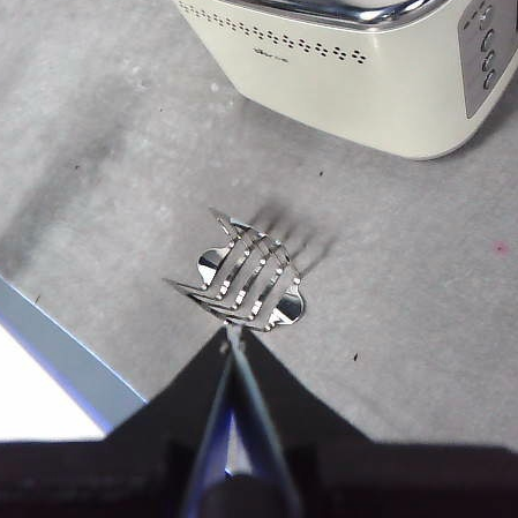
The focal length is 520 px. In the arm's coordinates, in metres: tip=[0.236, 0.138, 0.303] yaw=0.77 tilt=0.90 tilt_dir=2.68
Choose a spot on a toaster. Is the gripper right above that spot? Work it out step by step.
Toaster: pixel (362, 52)
Going straight down, the gripper lands at: (390, 454)
Gap right in the picture ≈ 0.029 m (measured parallel to the ground, though from here the point appears left of the landing spot)
Gap up in the picture ≈ 0.209 m
Picture right, in the arm's axes = (cos(yaw), sin(yaw)) = (cos(0.77), sin(0.77)) = (0.718, 0.696)
Picture up, in the arm's axes = (-sin(yaw), cos(yaw)) = (-0.696, 0.718)
Move = gap right × picture right + gap up × picture up = 0.029 × (0.718, 0.696) + 0.209 × (-0.696, 0.718) = (-0.125, 0.170) m
New position = tip + move = (0.236, 0.138) + (-0.125, 0.170) = (0.111, 0.308) m
Length of the move = √((-0.125)² + 0.170²) = 0.211 m
Lined up (within 0.02 m)? 0.211 ≥ 0.02, so no
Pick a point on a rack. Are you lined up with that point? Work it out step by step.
Rack: pixel (246, 275)
Going straight down, the gripper lands at: (390, 454)
Gap right in the picture ≈ -0.108 m
Gap up in the picture ≈ 0.150 m
Picture right, in the arm's axes = (cos(yaw), sin(yaw)) = (cos(0.77), sin(0.77)) = (0.718, 0.696)
Picture up, in the arm's axes = (-sin(yaw), cos(yaw)) = (-0.696, 0.718)
Move = gap right × picture right + gap up × picture up = -0.108 × (0.718, 0.696) + 0.150 × (-0.696, 0.718) = (-0.182, 0.033) m
New position = tip + move = (0.236, 0.138) + (-0.182, 0.033) = (0.054, 0.171) m
Length of the move = √((-0.182)² + 0.033²) = 0.185 m
Lined up (within 0.02 m)? 0.185 ≥ 0.02, so no
